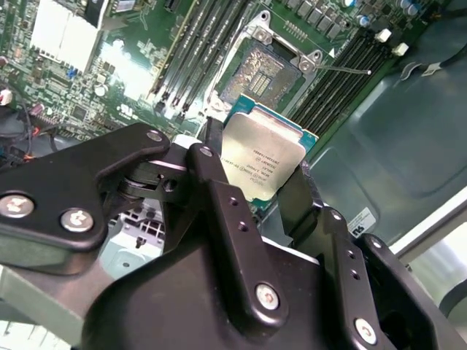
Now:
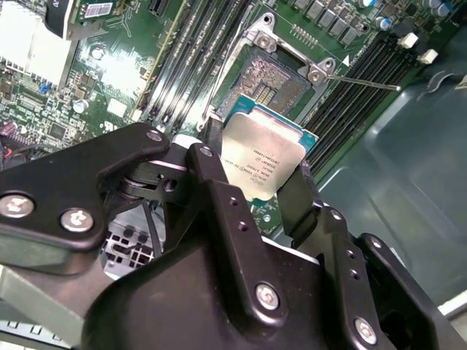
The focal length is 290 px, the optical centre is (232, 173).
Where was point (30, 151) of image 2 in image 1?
[54, 130]
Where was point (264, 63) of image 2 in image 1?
[261, 53]
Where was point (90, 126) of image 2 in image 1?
[109, 108]
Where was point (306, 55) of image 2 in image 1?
[297, 47]
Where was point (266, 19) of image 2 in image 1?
[263, 16]
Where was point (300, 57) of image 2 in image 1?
[292, 49]
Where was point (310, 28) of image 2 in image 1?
[301, 24]
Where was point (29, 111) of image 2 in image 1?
[55, 94]
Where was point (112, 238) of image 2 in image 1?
[123, 212]
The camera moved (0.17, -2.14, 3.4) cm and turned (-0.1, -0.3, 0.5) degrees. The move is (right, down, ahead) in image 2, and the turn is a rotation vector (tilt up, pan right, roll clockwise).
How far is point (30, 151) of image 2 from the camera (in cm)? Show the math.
Same point in image 1: (54, 130)
Lens distortion: small
Corrected for the turn = (54, 130) rotated by (0.1, 0.3, -0.5) degrees = (56, 131)
Shift in x = 56 − 30 = 26 px
Pixels from centre = 56 − 232 = -176 px
Depth = (focal length × move right − pixels from centre × move ahead) ÷ shift = (290 × 0.17 − (-176) × 3.4) ÷ 26 = (49.3 − (-598.4)) ÷ 26 = 647.7 ÷ 26 = 24.9 cm
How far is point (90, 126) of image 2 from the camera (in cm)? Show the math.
Same point in image 1: (109, 108)
Lens distortion: small
Corrected for the turn = (109, 108) rotated by (0.1, 0.3, -0.5) degrees = (110, 109)
Shift in x = 110 − 90 = 20 px
Pixels from centre = 110 − 232 = -122 px
Depth = (focal length × move right − pixels from centre × move ahead) ÷ shift = (290 × 0.17 − (-122) × 3.4) ÷ 20 = (49.3 − (-414.8)) ÷ 20 = 464.1 ÷ 20 = 23.2 cm
